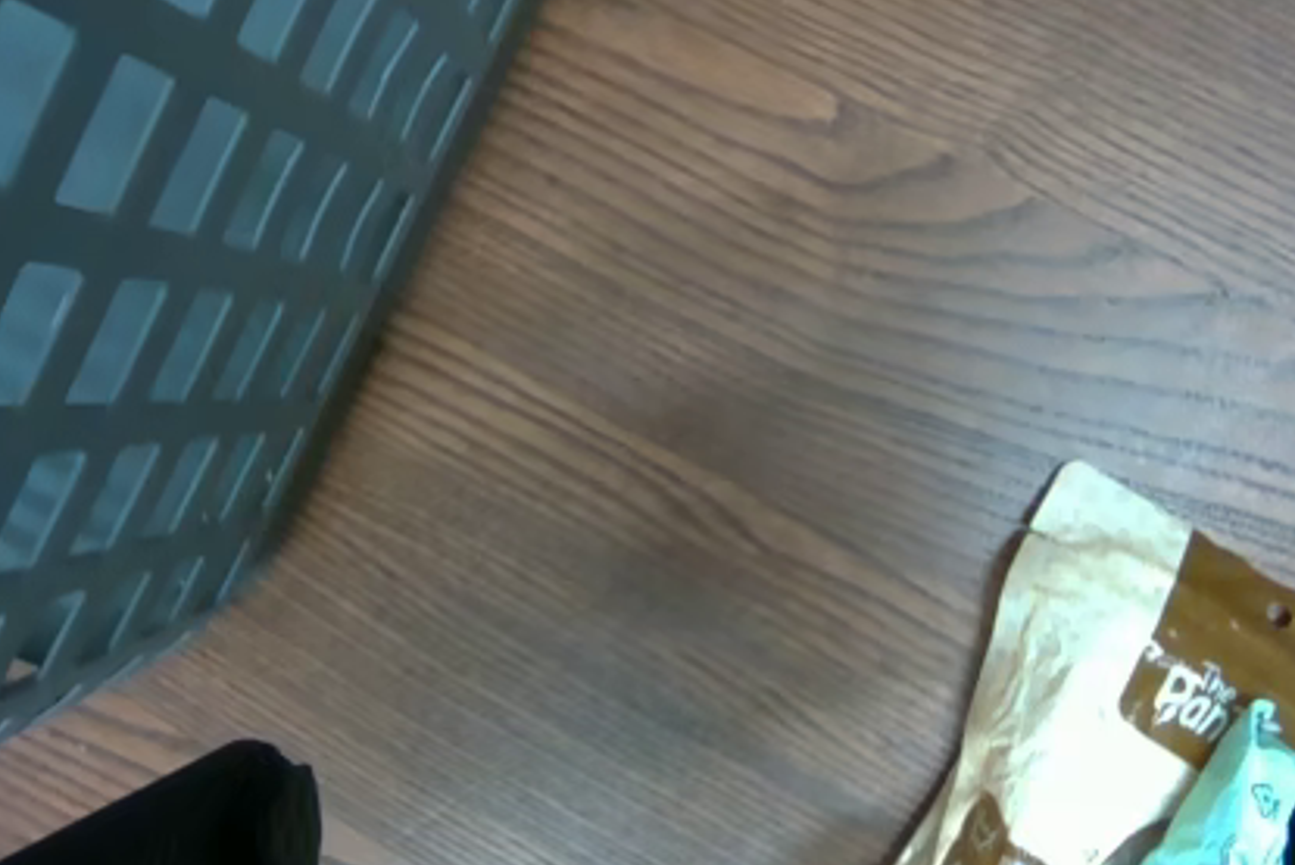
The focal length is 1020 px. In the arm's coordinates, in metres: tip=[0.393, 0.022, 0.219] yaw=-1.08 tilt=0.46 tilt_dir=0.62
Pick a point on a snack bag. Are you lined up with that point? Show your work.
Snack bag: at (1149, 635)
Going straight down, the gripper lands at: (829, 555)
Error right in the image ≈ 0.098 m
Error up in the image ≈ -0.022 m
Image right, in the arm's axes = (cos(yaw), sin(yaw)) = (cos(-1.08), sin(-1.08)) = (0.471, -0.882)
Image up, in the arm's axes = (-sin(yaw), cos(yaw)) = (0.882, 0.471)
Move = error right × image right + error up × image up = 0.098 × (0.471, -0.882) + (-0.022) × (0.882, 0.471) = (0.027, -0.097) m
New position = tip + move = (0.393, 0.022) + (0.027, -0.097) = (0.420, -0.075) m
Length of the move = √(0.027² + (-0.097)²) = 0.101 m
Lined up (within 0.02 m)? 0.101 ≥ 0.02, so no
